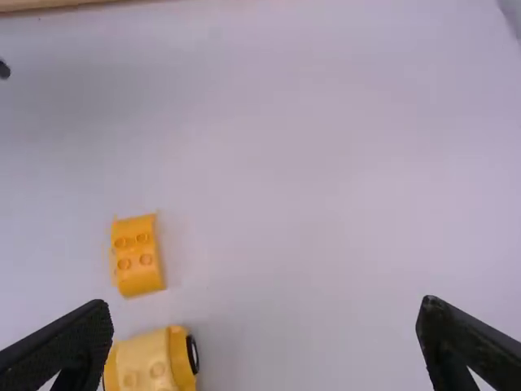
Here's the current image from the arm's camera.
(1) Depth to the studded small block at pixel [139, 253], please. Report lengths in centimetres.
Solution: Around 24.0 centimetres
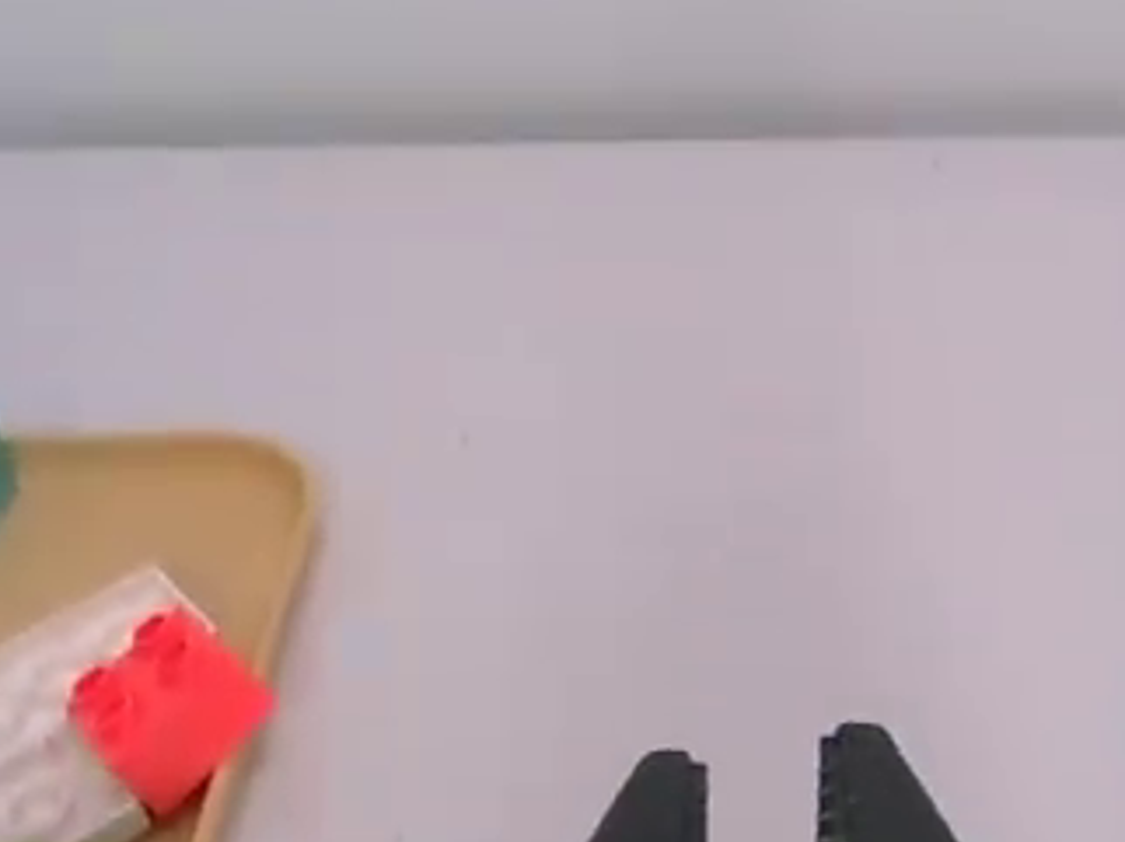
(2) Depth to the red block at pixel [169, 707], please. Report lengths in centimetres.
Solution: Around 29.1 centimetres
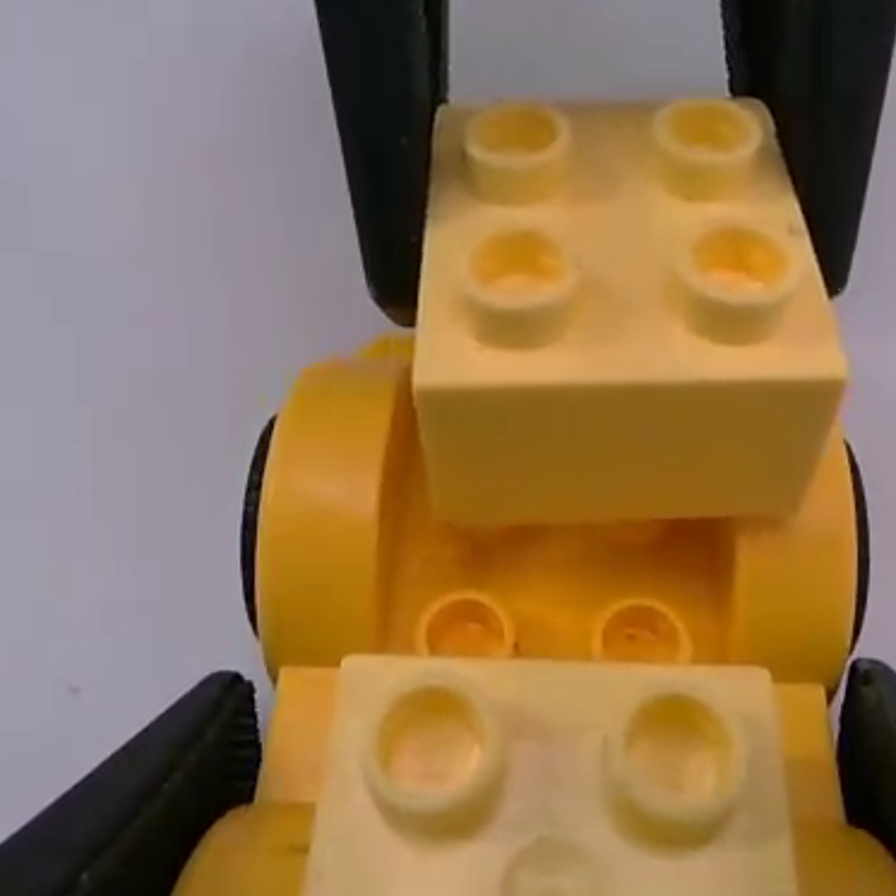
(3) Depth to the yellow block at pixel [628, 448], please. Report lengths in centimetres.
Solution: Around 7.2 centimetres
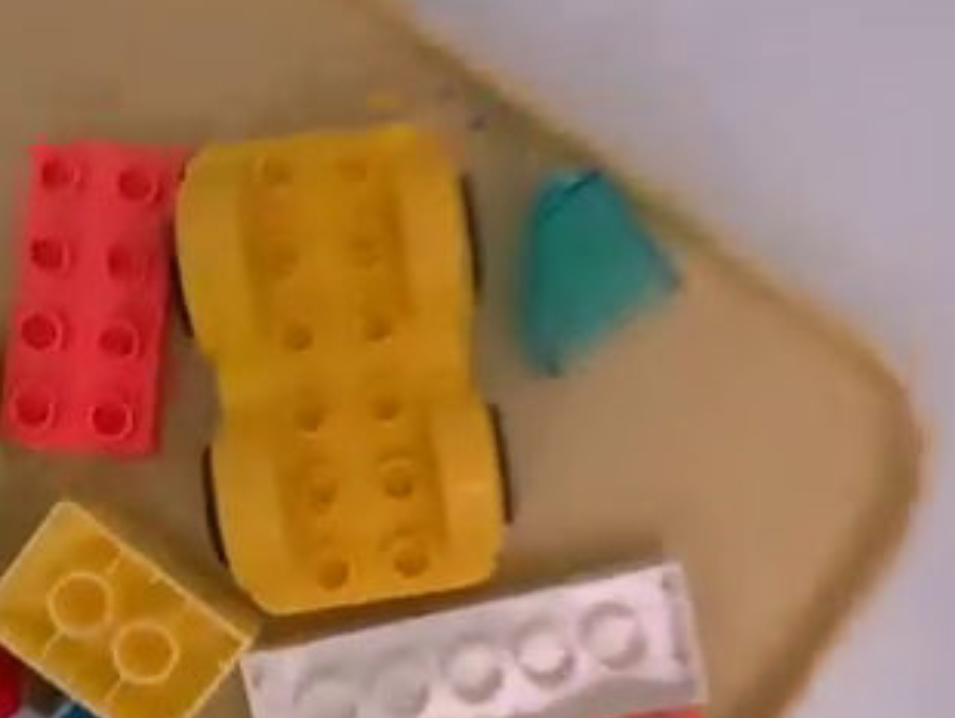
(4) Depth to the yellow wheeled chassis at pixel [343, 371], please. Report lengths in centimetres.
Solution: Around 25.4 centimetres
